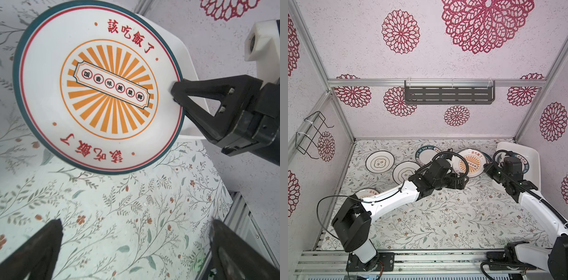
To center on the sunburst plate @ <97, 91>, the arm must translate left.
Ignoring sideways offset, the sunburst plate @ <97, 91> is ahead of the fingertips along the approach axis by 10.4cm.
